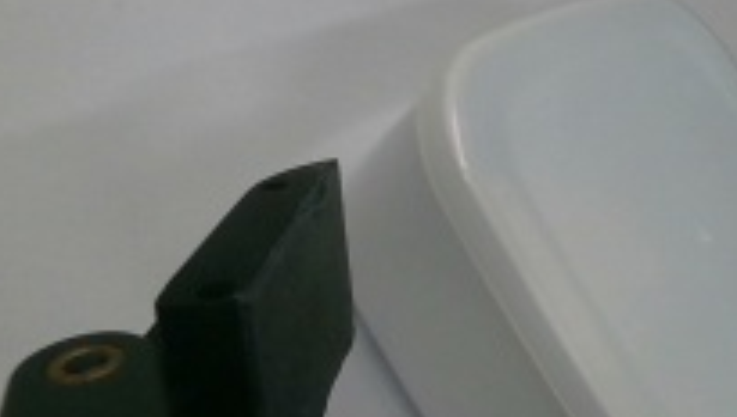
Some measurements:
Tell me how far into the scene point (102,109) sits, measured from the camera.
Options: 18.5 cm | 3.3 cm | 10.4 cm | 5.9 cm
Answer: 18.5 cm
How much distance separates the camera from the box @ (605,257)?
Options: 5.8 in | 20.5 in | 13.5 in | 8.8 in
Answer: 5.8 in
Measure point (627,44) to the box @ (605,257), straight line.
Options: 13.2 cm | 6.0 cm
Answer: 6.0 cm
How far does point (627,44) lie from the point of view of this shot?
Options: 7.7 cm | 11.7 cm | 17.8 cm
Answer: 17.8 cm
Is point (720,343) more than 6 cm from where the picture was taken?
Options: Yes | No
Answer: Yes
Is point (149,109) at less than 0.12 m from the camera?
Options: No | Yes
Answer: No
